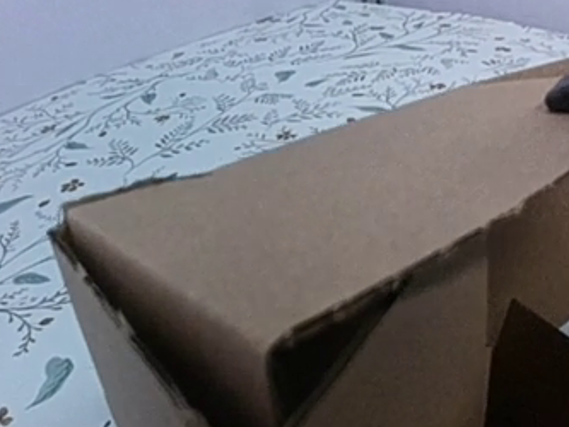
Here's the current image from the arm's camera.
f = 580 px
straight-line distance the surface at [451, 52] to the surface at [41, 320] = 42.6 cm
the surface at [378, 84] range from camera = 45.2 cm
farther from lens, the surface at [451, 52] or the surface at [293, 262] = the surface at [451, 52]
measured distance the surface at [65, 364] to the surface at [378, 84] = 32.9 cm
viewer distance to the surface at [65, 364] = 21.8 cm
